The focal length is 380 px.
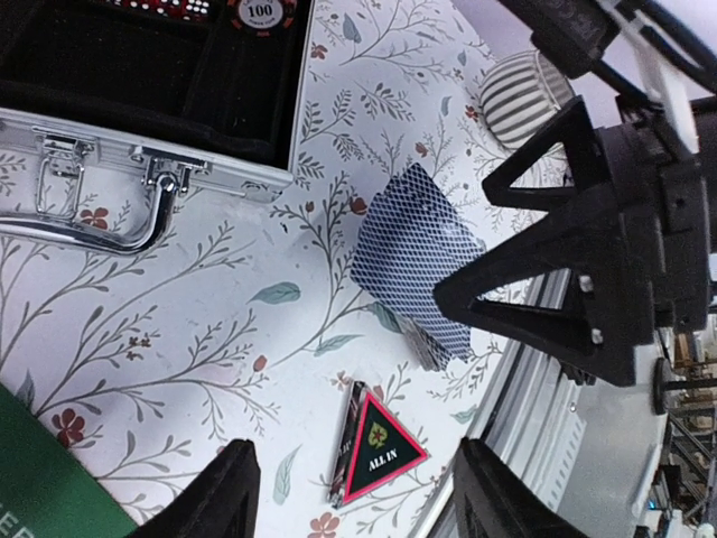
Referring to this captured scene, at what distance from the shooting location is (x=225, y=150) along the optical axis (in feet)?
0.48

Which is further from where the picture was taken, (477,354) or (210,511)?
(477,354)

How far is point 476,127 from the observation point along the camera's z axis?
32.2 cm

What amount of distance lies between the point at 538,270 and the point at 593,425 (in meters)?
0.37

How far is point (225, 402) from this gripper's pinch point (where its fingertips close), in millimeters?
86

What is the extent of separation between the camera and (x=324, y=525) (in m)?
0.17

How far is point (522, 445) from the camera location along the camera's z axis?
0.871ft

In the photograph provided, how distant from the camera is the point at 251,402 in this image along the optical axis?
16.3cm

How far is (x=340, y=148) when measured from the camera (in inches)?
8.86

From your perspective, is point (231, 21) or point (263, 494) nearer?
point (263, 494)

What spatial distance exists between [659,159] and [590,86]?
0.41m

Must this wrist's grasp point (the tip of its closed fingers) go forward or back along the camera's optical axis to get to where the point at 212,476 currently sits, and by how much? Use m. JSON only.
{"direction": "back", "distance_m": 0.023}

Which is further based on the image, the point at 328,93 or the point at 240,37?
the point at 328,93

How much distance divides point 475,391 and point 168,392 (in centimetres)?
19.6

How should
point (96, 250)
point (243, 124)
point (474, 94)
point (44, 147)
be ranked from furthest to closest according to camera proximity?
1. point (474, 94)
2. point (243, 124)
3. point (96, 250)
4. point (44, 147)

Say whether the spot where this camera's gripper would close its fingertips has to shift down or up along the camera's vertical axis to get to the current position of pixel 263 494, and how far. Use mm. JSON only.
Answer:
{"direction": "down", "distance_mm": 57}

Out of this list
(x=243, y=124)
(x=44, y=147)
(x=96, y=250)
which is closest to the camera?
(x=44, y=147)

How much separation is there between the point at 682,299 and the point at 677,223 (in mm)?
30

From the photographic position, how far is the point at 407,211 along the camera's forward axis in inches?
7.72

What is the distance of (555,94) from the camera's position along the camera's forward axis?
0.955 feet

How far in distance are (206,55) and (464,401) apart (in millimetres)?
258

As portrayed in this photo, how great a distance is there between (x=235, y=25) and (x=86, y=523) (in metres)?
0.27

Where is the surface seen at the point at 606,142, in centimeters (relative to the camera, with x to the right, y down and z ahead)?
(8.6, -4.1, 10.6)

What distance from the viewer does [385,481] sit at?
0.18 meters

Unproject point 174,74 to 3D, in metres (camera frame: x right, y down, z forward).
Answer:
(-0.093, -0.097, 0.165)

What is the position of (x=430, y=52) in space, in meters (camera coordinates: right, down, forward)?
(0.070, -0.197, 0.313)

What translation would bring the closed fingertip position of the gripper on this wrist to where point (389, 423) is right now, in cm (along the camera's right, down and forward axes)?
(1.8, 3.2, 9.7)
